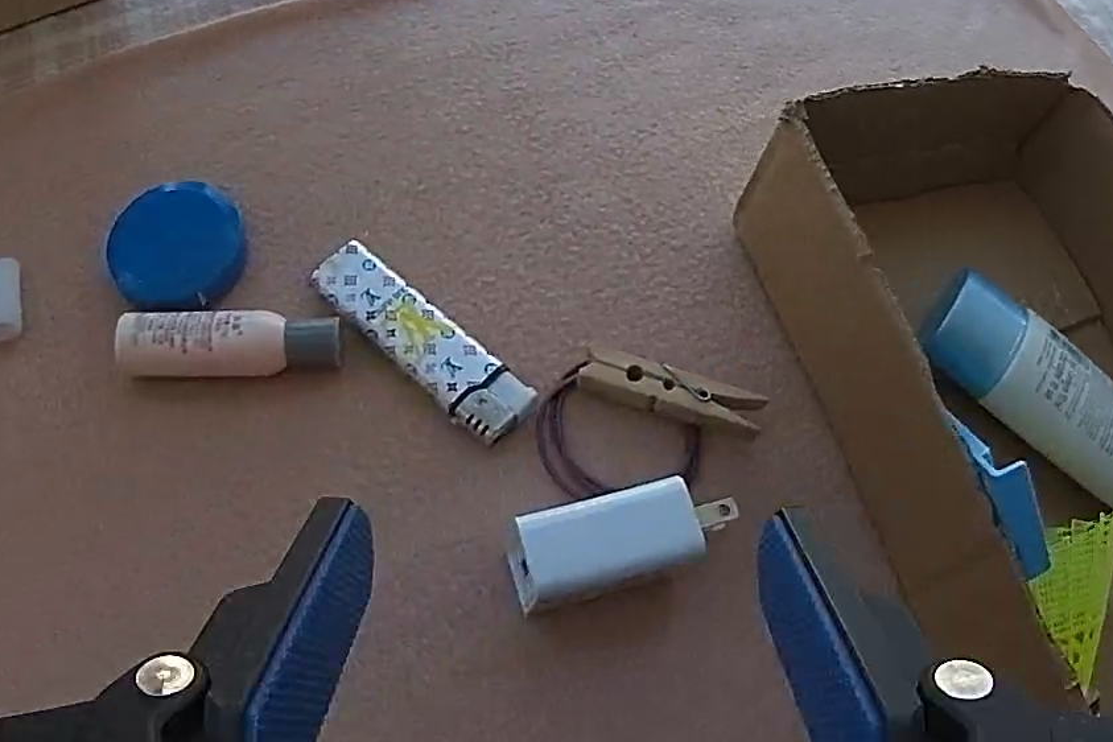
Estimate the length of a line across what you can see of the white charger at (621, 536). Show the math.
Actual span ~ 2.4 cm
Edge pixels: (610, 493), (634, 581)
Span in pixels = sqrt((634 - 610)**2 + (581 - 493)**2) = 91 px
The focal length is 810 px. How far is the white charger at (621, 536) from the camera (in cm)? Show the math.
Distance = focal length * actual span / span in pixels = 810 * 2.4 / 91 = 21.4 cm
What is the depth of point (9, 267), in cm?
23.8
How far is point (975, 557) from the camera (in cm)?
19.6
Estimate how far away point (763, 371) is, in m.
0.27
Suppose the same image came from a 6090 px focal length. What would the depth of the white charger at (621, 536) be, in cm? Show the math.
Distance = focal length * actual span / span in pixels = 6090 * 2.4 / 91 = 160.6 cm
